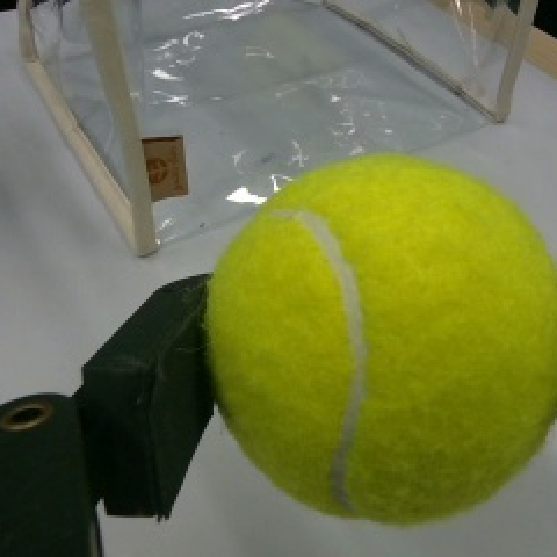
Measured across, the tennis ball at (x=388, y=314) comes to 2 inches.
